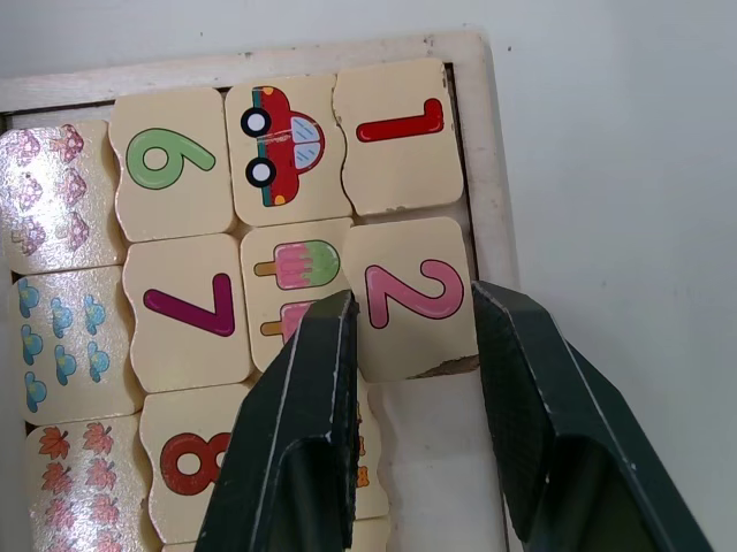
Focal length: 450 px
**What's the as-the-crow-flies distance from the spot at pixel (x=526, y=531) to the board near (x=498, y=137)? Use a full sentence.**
The vector from the spot at pixel (x=526, y=531) to the board near (x=498, y=137) has a length of 86 millimetres.

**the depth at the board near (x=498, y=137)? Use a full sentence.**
The z-distance from the camera to the board near (x=498, y=137) is 112 millimetres.

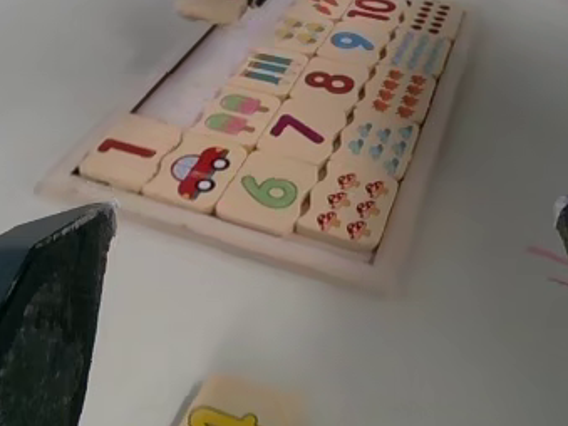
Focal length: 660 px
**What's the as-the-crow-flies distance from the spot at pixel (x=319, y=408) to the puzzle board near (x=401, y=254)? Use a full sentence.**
The vector from the spot at pixel (x=319, y=408) to the puzzle board near (x=401, y=254) has a length of 63 millimetres.

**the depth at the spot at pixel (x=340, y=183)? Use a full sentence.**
The z-distance from the camera to the spot at pixel (x=340, y=183) is 241 millimetres.

